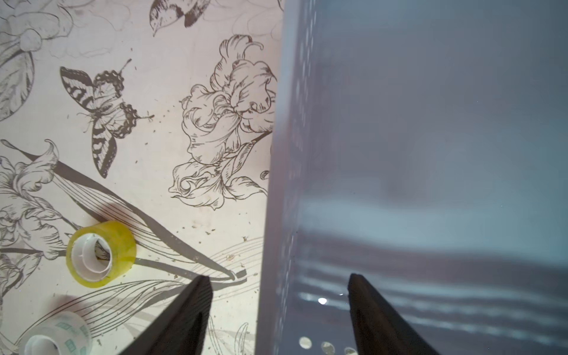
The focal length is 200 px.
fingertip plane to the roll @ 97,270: 4.8 cm.
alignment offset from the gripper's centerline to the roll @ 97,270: Left by 14.7 cm, down by 4.9 cm.
